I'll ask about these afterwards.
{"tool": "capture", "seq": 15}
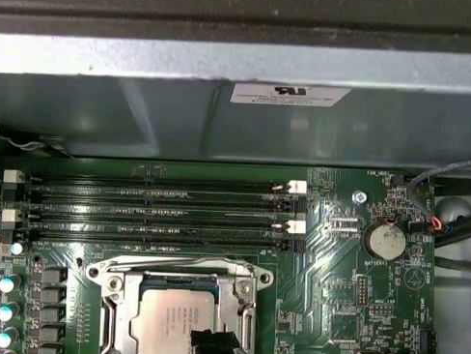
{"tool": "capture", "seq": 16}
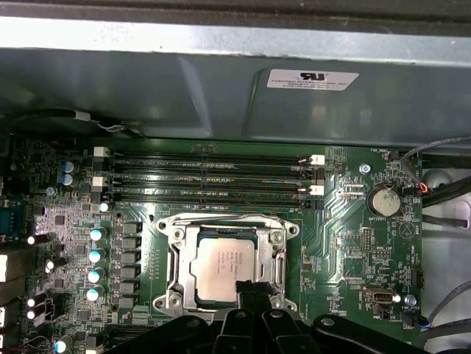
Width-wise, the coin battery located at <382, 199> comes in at 0.9 inches.
